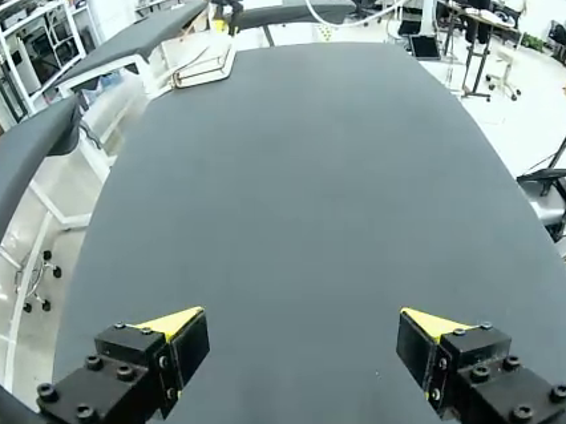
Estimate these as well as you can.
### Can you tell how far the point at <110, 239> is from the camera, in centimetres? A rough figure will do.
about 35 cm

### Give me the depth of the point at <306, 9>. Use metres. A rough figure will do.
about 1.18 m

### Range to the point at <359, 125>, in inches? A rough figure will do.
about 17 in

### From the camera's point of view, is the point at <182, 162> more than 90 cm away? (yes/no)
no

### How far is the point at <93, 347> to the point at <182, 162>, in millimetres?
about 307 mm

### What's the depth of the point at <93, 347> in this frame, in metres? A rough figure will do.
about 0.25 m

